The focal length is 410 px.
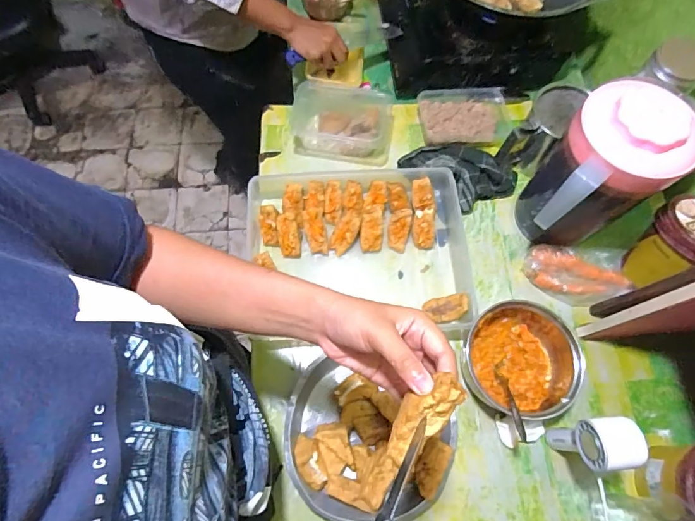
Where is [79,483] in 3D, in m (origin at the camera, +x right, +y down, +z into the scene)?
(-0.120, 0.100, 0.182)

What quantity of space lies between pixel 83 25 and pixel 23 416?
1944 millimetres

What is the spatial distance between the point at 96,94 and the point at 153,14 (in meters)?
1.196

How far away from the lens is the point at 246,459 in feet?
1.377

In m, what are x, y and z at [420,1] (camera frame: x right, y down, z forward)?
(0.166, -0.588, 0.921)

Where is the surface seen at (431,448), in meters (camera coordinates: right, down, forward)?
(0.115, 0.256, 0.552)

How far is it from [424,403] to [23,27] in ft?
6.852

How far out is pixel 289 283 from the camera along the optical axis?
1.135 feet

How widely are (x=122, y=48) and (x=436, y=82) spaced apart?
1420 mm

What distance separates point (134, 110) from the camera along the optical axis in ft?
5.707

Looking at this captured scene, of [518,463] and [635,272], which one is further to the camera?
[635,272]

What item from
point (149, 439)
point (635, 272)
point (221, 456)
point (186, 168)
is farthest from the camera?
point (186, 168)

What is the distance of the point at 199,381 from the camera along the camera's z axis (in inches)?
10.60

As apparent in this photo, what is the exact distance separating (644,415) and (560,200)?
37.7 centimetres

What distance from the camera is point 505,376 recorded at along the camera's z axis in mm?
634

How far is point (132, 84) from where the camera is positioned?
1.711 m

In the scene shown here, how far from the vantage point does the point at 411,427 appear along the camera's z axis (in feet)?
0.876

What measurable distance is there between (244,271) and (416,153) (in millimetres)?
524

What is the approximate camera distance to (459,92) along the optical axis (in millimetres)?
831

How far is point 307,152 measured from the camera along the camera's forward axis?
2.634 ft

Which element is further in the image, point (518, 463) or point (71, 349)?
point (518, 463)

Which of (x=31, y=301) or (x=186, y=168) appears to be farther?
(x=186, y=168)

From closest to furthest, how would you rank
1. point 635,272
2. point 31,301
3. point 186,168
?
point 31,301
point 635,272
point 186,168
